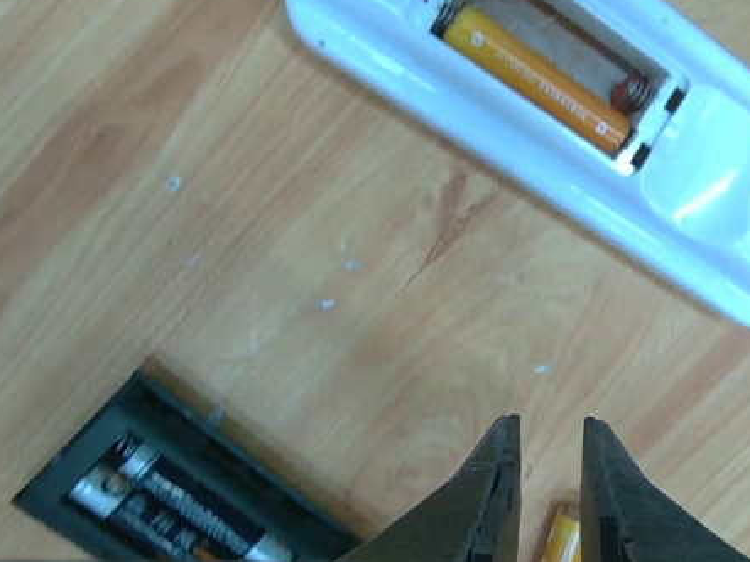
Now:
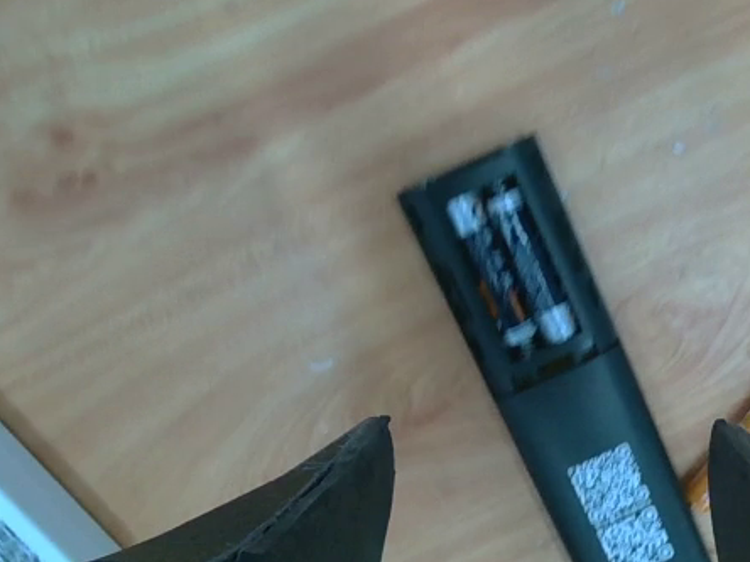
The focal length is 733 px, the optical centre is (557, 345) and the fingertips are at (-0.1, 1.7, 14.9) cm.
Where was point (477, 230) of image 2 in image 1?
[117, 504]
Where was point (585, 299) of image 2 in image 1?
[286, 520]
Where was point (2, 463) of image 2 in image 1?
out of view
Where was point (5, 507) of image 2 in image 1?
out of view
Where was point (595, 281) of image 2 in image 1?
[300, 487]
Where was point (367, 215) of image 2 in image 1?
out of view
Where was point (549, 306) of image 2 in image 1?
[244, 548]
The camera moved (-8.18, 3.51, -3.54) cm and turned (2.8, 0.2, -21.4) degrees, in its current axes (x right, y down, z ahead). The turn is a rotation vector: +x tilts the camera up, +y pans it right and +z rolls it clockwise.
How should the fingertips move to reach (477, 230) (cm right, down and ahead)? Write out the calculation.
Same point in image 1: (117, 504)
Lens distortion: small
Without the rotation = (117, 504) rotated by (-2.8, -0.2, 21.4) degrees = (76, 367)
Disparity in x = 76 − 477 = -401 px
Pixels from centre = 76 − 557 = -481 px
Depth = (focal length × move right − pixels from centre × move ahead) / disparity = (733 × (-8.18) − (-481) × (-3.54)) / (-401) = (-5995.94 − 1702.74) / (-401) = -7698.68 / (-401) = 19.2 cm
Right of the camera = (x − centre x) × depth / focal length = (477 − 557) × 19.2 / 733 = -2.1 cm
Down from the camera = (y − centre y) × depth / focal length = (230 − 345) × 19.2 / 733 = -3.0 cm
From the fingertips = (right, down, depth) − fingertips = (-2.1, -3.0, 19.2) − (-0.1, 1.7, 14.9) = (-2.0, -4.7, 4.3) cm
Would closing now pinch that exact spot? no
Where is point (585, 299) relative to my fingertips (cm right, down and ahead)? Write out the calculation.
Same point in image 1: (286, 520)
Lens distortion: small
Without the rotation = (286, 520) rotated by (-2.8, -0.2, 21.4) degrees = (228, 444)
Disparity in x = 228 − 585 = -357 px
Pixels from centre = 228 − 557 = -329 px
Depth = (focal length × move right − pixels from centre × move ahead) / disparity = (733 × (-8.18) − (-329) × (-3.54)) / (-357) = (-5995.94 − 1164.66) / (-357) = -7160.6 / (-357) = 20.1 cm
Right of the camera = (x − centre x) × depth / focal length = (585 − 557) × 20.1 / 733 = 0.8 cm
Down from the camera = (y − centre y) × depth / focal length = (299 − 345) × 20.1 / 733 = -1.3 cm
From the fingertips = (right, down, depth) − fingertips = (0.8, -1.3, 20.1) − (-0.1, 1.7, 14.9) = (0.9, -3.0, 5.2) cm
Would closing now pinch that exact spot? no
